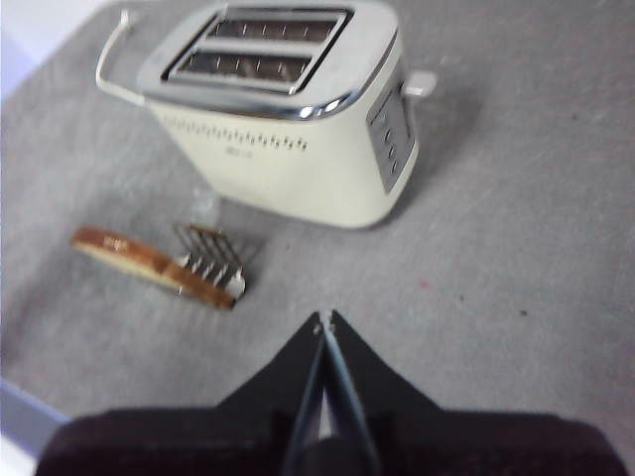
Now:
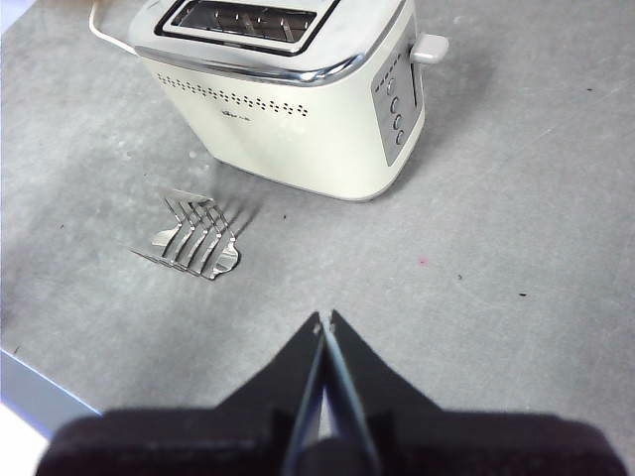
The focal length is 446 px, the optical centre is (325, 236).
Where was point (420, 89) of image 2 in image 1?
[412, 123]
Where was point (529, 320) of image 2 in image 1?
[531, 338]
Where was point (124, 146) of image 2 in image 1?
[130, 187]
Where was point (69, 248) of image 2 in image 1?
[77, 286]
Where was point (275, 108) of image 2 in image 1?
[275, 145]
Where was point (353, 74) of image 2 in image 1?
[348, 110]
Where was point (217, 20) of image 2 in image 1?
[219, 67]
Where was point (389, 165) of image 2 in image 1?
[387, 193]
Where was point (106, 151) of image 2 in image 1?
[112, 192]
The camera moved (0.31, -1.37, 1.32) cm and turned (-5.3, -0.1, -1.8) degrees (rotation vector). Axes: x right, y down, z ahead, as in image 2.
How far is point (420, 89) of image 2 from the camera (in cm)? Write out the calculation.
Match in image 1: (412, 123)
Lens distortion: small
Without the rotation = (412, 123) rotated by (5.3, 0.1, 1.8) degrees = (420, 81)
Parallax in y = 81 − 89 = -8 px, too small to triangulate
Estimated depth ≈ 43.2 cm
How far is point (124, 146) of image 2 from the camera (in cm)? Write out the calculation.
Match in image 1: (130, 187)
Lens distortion: small
Without the rotation = (130, 187) rotated by (5.3, 0.1, 1.8) degrees = (130, 139)
Parallax in y = 139 − 146 = -7 px, too small to triangulate
Estimated depth ≈ 62.0 cm
